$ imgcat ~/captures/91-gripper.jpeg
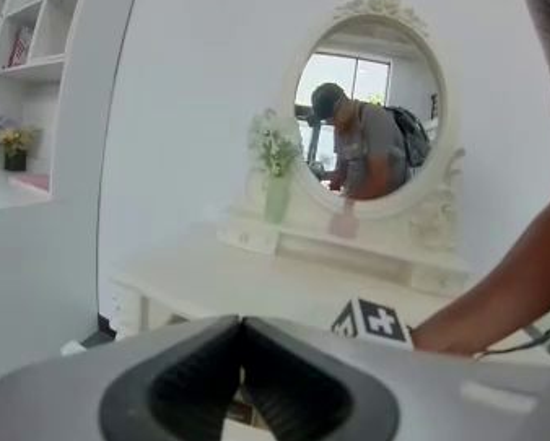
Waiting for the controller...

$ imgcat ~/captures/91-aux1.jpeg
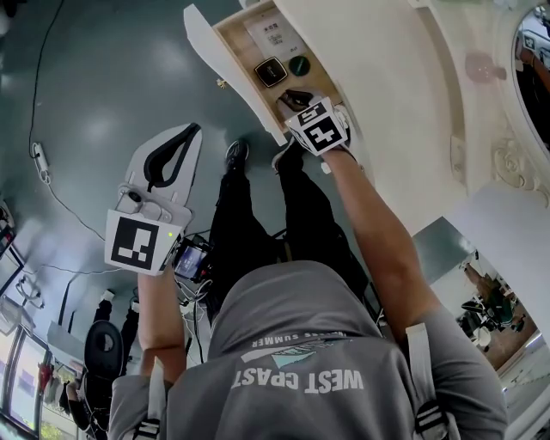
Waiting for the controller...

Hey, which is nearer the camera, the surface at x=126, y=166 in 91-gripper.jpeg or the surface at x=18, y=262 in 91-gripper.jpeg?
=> The surface at x=18, y=262 in 91-gripper.jpeg.
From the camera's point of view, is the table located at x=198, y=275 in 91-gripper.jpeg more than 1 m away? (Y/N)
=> N.
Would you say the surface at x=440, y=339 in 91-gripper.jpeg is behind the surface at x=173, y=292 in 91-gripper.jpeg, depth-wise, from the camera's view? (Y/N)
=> N.
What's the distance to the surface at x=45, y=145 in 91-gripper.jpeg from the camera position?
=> 0.860 m.
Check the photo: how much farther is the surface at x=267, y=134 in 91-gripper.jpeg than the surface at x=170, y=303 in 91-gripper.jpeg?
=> 0.167 m.
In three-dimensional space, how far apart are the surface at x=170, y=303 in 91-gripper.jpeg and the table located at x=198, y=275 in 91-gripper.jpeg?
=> 0.104 m.
